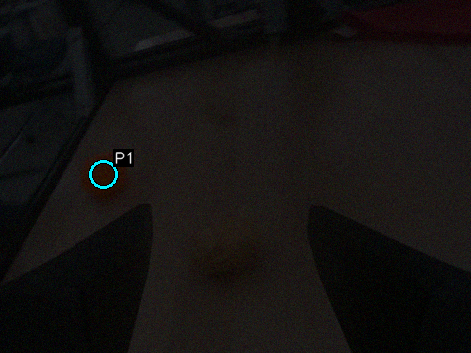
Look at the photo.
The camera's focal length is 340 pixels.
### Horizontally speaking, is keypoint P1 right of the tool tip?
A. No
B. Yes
A

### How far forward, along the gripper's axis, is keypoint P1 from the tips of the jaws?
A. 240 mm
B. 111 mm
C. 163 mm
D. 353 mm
A

